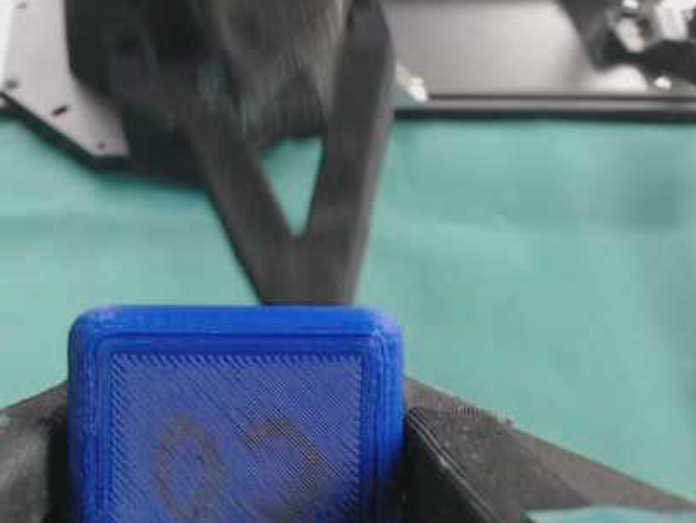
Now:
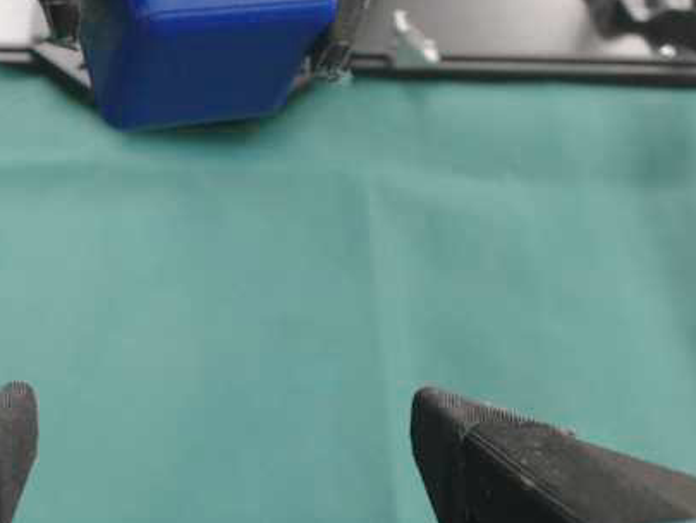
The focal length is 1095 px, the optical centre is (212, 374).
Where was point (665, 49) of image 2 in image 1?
[661, 81]
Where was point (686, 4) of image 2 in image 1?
[681, 33]
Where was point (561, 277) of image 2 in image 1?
[555, 330]
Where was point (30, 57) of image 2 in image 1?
[3, 102]
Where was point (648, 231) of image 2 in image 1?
[645, 278]
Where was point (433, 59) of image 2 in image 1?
[421, 98]
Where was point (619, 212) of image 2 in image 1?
[615, 258]
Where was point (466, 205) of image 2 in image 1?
[456, 253]
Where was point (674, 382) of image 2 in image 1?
[675, 442]
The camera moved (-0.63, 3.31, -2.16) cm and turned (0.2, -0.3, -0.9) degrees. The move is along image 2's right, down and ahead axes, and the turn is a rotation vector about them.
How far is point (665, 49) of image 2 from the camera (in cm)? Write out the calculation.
Match in image 1: (661, 81)
Lens distortion: small
Corrected for the turn = (661, 81) rotated by (-0.2, 0.3, 0.9) degrees = (672, 92)
Parallax in y = 92 − 49 = 43 px
Pixels from centre = 92 − 374 = -282 px
Depth = (focal length × move down − pixels from centre × move ahead) / parallax = (1095 × 3.31 − (-282) × (-2.16)) / 43 = (3624.45 − 609.12) / 43 = 3015.33 / 43 = 70.1 cm
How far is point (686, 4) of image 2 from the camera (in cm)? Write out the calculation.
Match in image 1: (681, 33)
Lens distortion: small
Corrected for the turn = (681, 33) rotated by (-0.2, 0.3, 0.9) degrees = (693, 44)
Parallax in y = 44 − 4 = 40 px
Pixels from centre = 44 − 374 = -330 px
Depth = (focal length × move down − pixels from centre × move ahead) / parallax = (1095 × 3.31 − (-330) × (-2.16)) / 40 = (3624.45 − 712.8) / 40 = 2911.65 / 40 = 72.8 cm
